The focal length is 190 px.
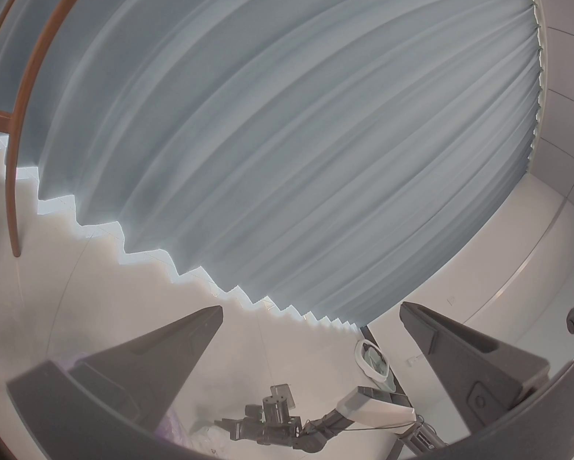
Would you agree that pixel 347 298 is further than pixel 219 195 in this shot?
Yes

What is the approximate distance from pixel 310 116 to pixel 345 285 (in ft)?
3.16

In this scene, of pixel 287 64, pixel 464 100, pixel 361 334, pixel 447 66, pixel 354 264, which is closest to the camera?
pixel 287 64

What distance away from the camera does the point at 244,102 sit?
1.298 ft

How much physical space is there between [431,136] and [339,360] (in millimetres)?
1489

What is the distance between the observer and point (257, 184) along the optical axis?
0.58 metres

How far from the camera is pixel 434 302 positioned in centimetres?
156.6

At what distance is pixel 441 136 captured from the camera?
2.013 ft

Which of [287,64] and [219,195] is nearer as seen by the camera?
[287,64]

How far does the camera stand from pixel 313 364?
983 millimetres

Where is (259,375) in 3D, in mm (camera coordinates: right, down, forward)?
(-127, 608, 691)

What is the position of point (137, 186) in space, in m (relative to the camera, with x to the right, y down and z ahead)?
(-0.492, -0.129, 0.528)

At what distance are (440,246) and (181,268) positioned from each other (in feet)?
5.68

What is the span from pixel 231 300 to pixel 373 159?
2.875 ft

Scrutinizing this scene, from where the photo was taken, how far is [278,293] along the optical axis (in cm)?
105.2

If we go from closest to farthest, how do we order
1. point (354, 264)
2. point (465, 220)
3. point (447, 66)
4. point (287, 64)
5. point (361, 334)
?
point (287, 64)
point (447, 66)
point (354, 264)
point (465, 220)
point (361, 334)

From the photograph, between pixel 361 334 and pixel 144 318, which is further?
pixel 361 334

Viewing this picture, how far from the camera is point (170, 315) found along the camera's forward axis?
1.958 feet

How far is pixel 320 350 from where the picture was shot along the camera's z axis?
113.1cm

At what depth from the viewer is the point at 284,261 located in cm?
87.8

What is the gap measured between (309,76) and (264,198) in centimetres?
37.8

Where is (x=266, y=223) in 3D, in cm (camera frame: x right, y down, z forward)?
(-8.1, -2.5, 73.5)

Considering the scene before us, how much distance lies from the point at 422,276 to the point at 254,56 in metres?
2.04
